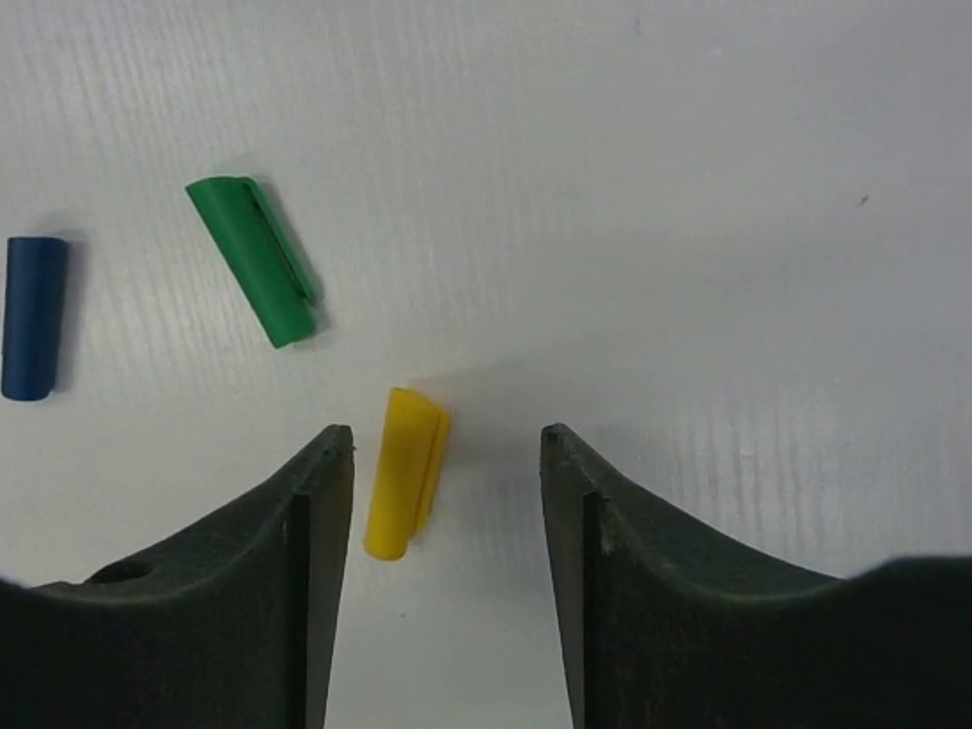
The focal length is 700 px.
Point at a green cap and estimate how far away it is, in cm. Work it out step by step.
Position in the image: (254, 259)
Edges: (216, 177), (306, 336)
Apparent size = √((306 - 216)² + (336 - 177)²) = 183 px
Real size ≈ 4.1 cm
Distance from the camera = focal length · real size / apparent size = 700 · 4.1 / 183 = 15.7 cm
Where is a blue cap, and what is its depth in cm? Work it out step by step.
Position in the image: (32, 318)
Edges: (29, 402), (39, 236)
Apparent size = √((39 - 29)² + (402 - 236)²) = 166 px
Real size ≈ 4.2 cm
Distance from the camera = focal length · real size / apparent size = 700 · 4.2 / 166 = 17.7 cm
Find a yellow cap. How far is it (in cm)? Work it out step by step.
Position in the image: (405, 472)
Edges: (391, 562), (422, 392)
Apparent size = √((422 - 391)² + (562 - 392)²) = 173 px
Real size ≈ 4.2 cm
Distance from the camera = focal length · real size / apparent size = 700 · 4.2 / 173 = 17.0 cm
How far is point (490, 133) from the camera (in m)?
0.155
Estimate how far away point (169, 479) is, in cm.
18.0
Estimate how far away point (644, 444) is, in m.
0.164
